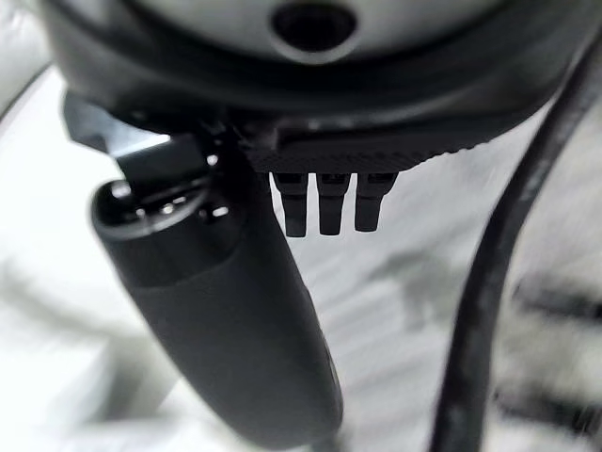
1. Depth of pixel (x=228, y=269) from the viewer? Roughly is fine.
7 cm
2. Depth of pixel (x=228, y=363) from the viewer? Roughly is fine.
8 cm
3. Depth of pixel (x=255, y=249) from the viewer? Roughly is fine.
7 cm
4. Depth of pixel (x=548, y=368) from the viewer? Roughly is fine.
19 cm
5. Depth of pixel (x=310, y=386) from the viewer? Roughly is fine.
10 cm
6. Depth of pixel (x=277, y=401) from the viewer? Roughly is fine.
10 cm
